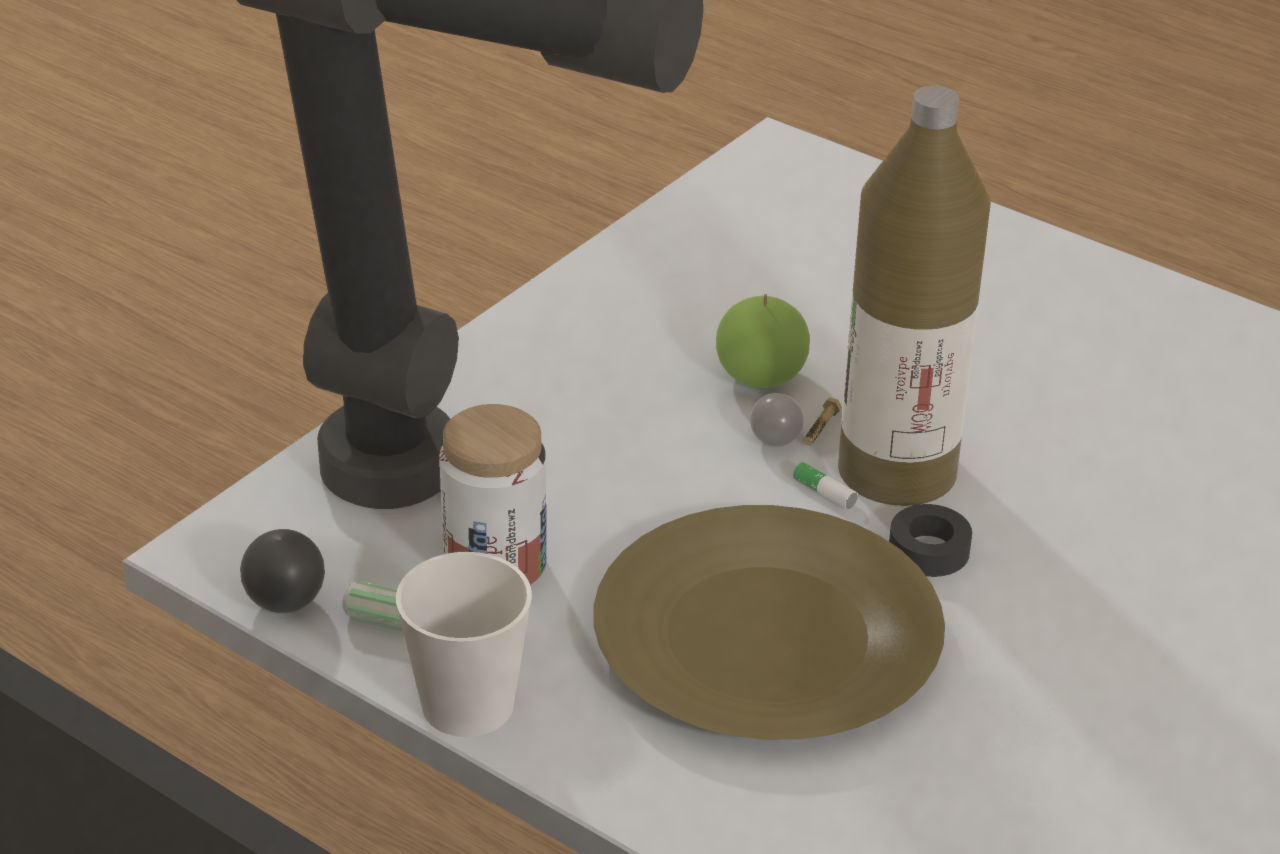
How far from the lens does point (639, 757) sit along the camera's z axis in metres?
1.51

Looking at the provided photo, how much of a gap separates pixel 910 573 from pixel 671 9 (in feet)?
1.38

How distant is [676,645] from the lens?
1584mm

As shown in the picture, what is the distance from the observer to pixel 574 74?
362.5 centimetres

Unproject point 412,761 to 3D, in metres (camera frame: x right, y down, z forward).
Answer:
(-0.235, 0.346, 2.452)

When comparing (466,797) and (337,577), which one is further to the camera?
(466,797)

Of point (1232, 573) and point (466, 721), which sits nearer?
point (466, 721)

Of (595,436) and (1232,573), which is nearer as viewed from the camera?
(1232,573)

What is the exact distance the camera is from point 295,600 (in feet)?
5.19

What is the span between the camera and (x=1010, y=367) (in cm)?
185.3

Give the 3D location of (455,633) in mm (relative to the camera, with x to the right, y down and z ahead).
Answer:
(-120, 135, 1544)

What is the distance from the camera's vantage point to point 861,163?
209.7 centimetres

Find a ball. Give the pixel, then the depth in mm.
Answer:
[282,571], 1573 mm

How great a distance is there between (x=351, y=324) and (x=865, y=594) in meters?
0.40

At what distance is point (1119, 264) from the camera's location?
1973 millimetres

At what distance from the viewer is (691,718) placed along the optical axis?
59.39 inches

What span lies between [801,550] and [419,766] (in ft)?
2.95

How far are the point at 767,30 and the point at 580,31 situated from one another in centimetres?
230.0
